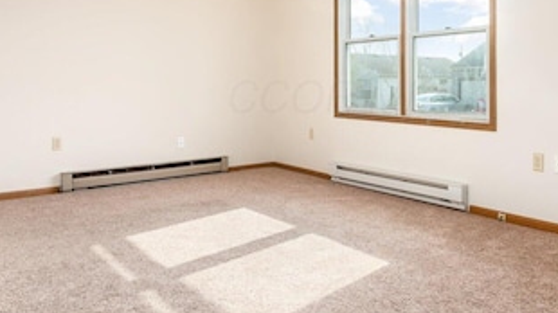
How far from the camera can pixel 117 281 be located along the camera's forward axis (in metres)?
2.57

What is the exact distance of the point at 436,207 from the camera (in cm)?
373

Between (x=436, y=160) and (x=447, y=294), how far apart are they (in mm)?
1802

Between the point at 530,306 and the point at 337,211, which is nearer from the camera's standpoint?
the point at 530,306

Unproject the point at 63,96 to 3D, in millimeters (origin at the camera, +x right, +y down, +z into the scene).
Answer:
(-1887, -567, 4636)

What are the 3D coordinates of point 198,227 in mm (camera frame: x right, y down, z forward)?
(-506, 451, 3433)

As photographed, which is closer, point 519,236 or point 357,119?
point 519,236

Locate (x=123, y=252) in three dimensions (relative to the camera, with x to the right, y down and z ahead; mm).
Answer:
(-851, 520, 2991)

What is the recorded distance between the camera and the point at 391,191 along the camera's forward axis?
4.15 meters

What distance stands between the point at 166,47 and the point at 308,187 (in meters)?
2.05

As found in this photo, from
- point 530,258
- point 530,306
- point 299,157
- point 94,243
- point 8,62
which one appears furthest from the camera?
point 299,157

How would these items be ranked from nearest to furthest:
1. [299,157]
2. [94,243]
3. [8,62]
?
1. [94,243]
2. [8,62]
3. [299,157]

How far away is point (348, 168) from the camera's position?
460 cm

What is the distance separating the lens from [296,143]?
5.45 meters

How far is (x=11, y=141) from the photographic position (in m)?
4.47

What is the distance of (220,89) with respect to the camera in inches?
215

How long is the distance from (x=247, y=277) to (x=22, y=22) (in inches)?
128

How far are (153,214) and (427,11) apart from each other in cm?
271

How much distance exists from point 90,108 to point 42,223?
4.70 feet

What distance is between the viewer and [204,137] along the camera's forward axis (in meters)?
5.41

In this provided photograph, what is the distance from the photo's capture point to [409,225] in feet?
10.8

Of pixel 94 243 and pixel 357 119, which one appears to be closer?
pixel 94 243

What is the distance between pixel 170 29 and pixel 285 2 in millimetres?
1312
